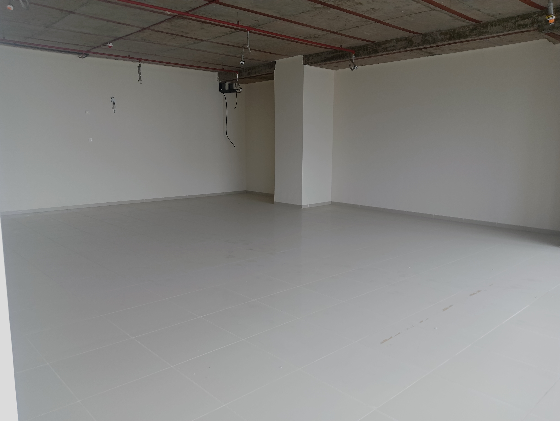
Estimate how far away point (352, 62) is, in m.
8.080
